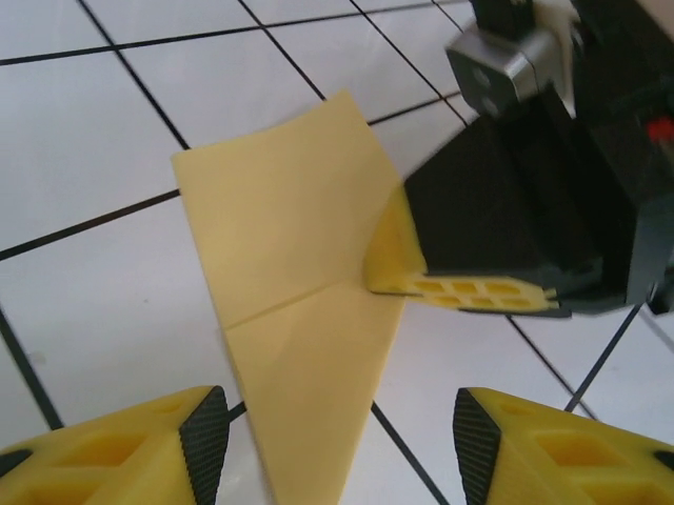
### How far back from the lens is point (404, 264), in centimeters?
about 13.3 centimeters

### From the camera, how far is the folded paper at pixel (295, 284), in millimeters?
about 196 millimeters

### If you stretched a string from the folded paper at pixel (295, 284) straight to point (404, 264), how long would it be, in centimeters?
about 7.6 centimeters

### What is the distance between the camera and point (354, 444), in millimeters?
about 170 millimeters

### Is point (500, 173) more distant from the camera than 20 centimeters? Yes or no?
no

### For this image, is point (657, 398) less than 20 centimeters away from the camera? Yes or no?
no

